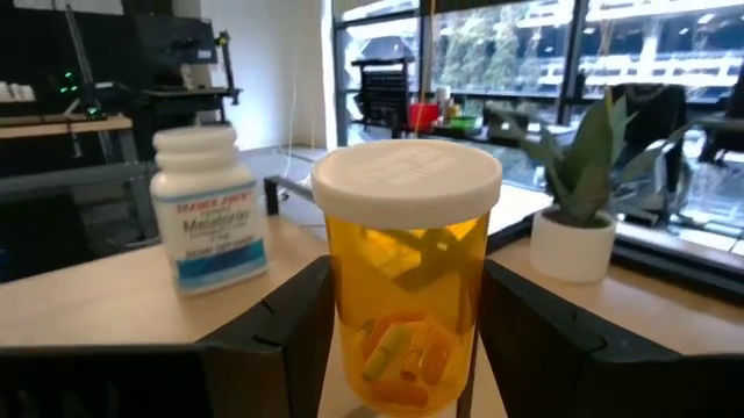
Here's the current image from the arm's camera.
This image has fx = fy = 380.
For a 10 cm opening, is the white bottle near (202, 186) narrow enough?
Yep
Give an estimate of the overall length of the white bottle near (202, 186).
I'd guess 8.5 cm.
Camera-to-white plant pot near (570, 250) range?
Around 46.9 cm.
